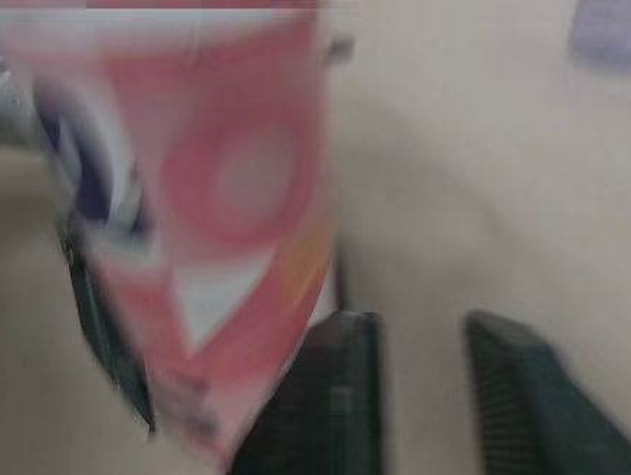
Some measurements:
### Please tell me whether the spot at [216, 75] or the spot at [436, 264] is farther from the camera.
The spot at [436, 264].

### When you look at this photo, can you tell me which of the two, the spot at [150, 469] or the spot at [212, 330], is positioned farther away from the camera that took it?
The spot at [150, 469].

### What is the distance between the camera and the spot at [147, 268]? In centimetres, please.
Around 12.5 cm.

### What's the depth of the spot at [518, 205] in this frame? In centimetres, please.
Around 26.8 cm.

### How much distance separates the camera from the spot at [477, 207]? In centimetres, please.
Around 26.9 cm.

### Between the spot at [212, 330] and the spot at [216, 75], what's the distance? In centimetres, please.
Around 6.1 cm.

